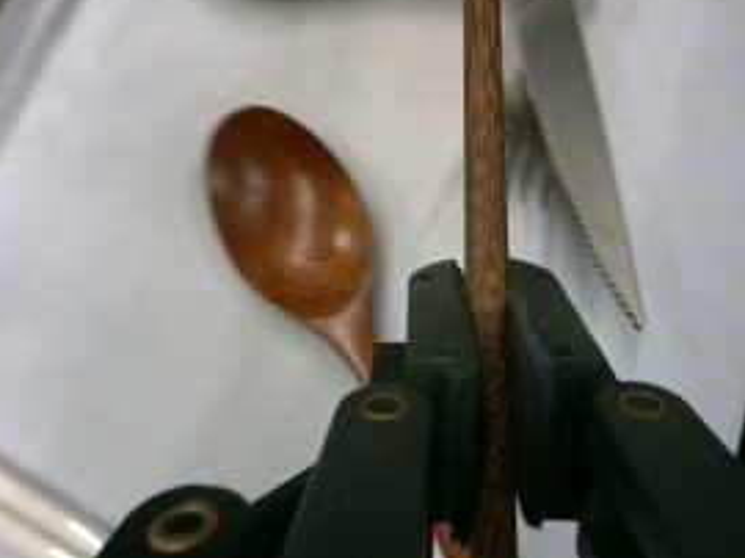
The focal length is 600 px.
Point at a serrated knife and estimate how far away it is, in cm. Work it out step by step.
Pixel: (558, 81)
Edge pixels: (552, 167), (608, 153)
Span in pixels = sqrt((608 - 552)^2 + (167 - 153)^2) = 58 px
Physical span: about 1.7 cm
Depth = focal length * physical span / span in pixels = 600 * 1.7 / 58 = 17.6 cm
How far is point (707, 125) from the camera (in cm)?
19.1
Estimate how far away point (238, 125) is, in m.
0.170
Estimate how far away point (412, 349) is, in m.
0.082
